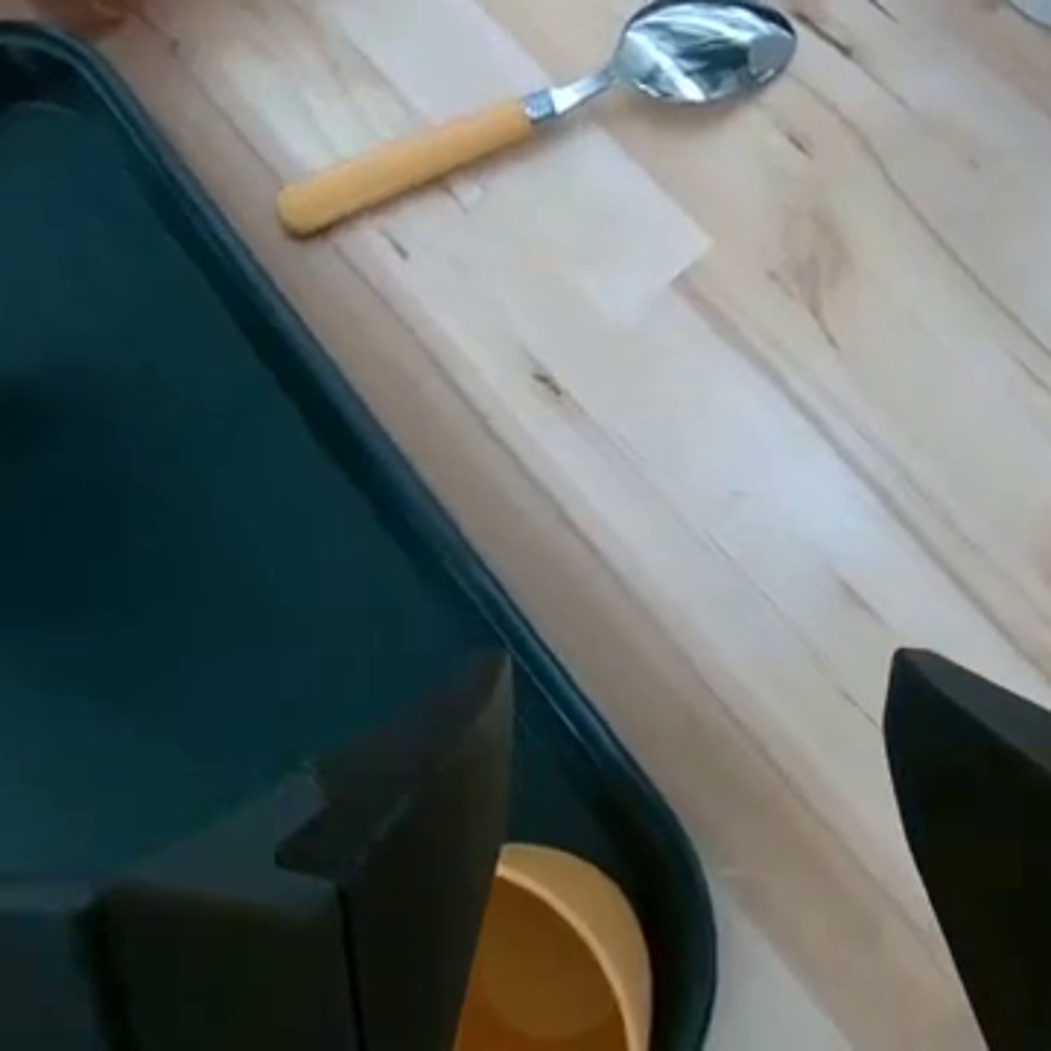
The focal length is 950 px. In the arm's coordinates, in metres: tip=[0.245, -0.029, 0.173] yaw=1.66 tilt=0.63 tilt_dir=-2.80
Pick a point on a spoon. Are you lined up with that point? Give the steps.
Spoon: pixel (515, 118)
Spot straight below the gripper: (752, 741)
Gap right in the picture ≈ -0.075 m
Gap up in the picture ≈ 0.214 m
Picture right, in the arm's axes = (cos(yaw), sin(yaw)) = (cos(1.66), sin(1.66)) = (-0.089, 0.996)
Picture up, in the arm's axes = (-sin(yaw), cos(yaw)) = (-0.996, -0.089)
Move = gap right * picture right + gap up * picture up = -0.075 * (-0.089, 0.996) + 0.214 * (-0.996, -0.089) = (-0.206, -0.094) m
Target = tip + move = (0.245, -0.029) + (-0.206, -0.094) = (0.039, -0.123) m
Distance to move = sqrt((-0.206)^2 + (-0.094)^2) = 0.226 m
Lined up (within 0.02 m)? 0.226 >= 0.02, so no
